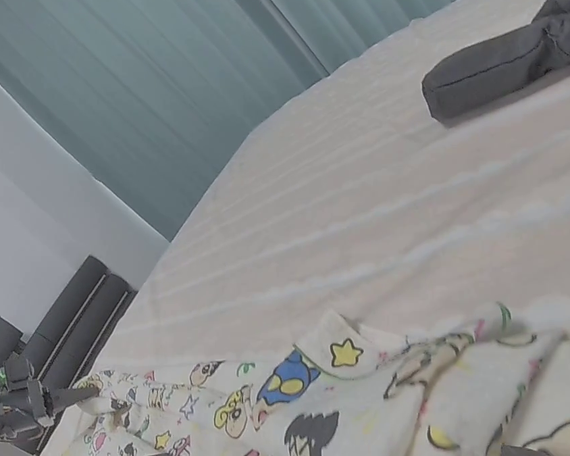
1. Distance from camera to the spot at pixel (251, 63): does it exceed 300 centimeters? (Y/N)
N
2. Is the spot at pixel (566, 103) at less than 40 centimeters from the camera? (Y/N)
Y
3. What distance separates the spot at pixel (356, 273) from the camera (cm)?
28.9 centimeters, roughly.
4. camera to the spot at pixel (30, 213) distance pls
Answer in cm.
It's roughly 195.9 centimeters from the lens.
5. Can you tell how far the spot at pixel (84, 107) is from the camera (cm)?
Its depth is about 193.7 centimeters.
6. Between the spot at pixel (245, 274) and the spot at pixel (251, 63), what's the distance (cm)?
About 138.9 centimeters, straight-line.
